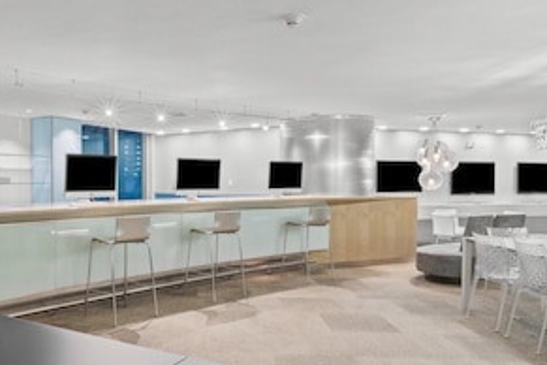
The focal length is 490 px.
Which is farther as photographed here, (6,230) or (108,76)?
(108,76)

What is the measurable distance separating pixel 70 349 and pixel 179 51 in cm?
339

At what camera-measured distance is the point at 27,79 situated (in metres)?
5.40

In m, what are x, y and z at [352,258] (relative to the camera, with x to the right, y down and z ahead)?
(1.23, 1.30, 8.74)

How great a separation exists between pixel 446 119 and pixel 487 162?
103 inches

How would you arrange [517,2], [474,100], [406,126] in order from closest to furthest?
[517,2] < [474,100] < [406,126]

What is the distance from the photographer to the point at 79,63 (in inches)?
187

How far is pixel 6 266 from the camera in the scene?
13.3ft

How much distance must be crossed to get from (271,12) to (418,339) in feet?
10.3

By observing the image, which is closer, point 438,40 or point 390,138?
point 438,40

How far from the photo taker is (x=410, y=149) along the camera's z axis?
11.6 m

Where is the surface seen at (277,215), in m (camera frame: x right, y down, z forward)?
(-0.02, 0.49, 7.29)

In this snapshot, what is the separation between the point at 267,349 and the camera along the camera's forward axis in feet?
13.8

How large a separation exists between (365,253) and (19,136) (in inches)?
252

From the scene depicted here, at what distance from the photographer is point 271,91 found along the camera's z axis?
6705 millimetres

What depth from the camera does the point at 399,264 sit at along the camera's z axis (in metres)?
9.15

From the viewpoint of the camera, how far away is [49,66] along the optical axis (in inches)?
191

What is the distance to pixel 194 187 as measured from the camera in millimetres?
6760

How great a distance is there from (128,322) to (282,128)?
5935mm

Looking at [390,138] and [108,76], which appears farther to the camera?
[390,138]

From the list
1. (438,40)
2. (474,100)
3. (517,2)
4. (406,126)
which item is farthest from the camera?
(406,126)

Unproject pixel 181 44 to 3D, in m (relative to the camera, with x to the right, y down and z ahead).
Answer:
(-0.86, -1.23, 4.33)

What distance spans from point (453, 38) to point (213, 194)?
741cm
